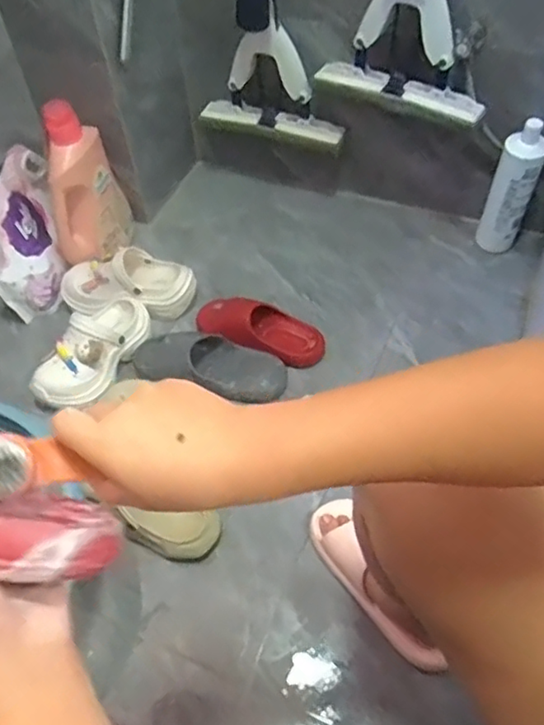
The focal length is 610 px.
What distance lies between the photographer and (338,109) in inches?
48.67

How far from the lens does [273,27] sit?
1165 mm

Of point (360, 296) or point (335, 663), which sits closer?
point (335, 663)

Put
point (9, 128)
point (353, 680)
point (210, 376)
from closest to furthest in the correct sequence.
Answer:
point (353, 680)
point (210, 376)
point (9, 128)

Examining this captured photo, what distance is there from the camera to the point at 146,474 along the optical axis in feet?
1.129

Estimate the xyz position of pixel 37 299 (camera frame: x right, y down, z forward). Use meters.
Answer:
(-0.462, -0.124, 1.189)

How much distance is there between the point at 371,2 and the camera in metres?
1.086

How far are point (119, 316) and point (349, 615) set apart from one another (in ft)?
2.123

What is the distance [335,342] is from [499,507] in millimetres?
722

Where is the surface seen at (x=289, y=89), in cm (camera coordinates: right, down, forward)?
(3.5, -54.5, 124.1)

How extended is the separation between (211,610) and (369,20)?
1.026 metres

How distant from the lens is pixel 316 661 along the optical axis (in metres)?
0.823

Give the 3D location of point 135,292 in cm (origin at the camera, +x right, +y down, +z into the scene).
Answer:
(-25.6, -13.2, 114.1)

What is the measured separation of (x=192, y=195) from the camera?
1.408m

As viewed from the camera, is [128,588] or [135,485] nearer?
[135,485]

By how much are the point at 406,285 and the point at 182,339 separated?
0.463m

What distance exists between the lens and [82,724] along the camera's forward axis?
0.303 m

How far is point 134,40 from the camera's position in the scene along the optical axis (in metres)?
1.117

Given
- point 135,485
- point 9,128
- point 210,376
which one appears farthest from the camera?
point 9,128

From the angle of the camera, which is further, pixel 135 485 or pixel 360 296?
pixel 360 296

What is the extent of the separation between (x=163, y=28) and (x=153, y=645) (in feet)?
3.534

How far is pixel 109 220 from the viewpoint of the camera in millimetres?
1239

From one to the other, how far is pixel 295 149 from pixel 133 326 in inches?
22.19
